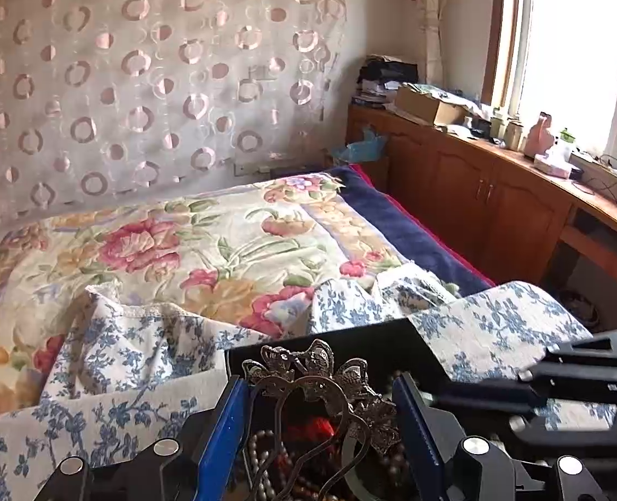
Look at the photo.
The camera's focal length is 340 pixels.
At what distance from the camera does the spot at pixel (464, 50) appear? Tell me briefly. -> Estimated at 1.58 m.
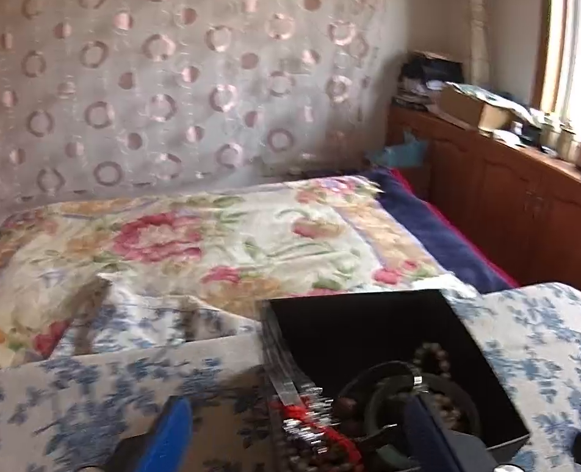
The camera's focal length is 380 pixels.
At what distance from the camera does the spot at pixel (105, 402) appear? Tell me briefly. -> Estimated at 0.21 m.
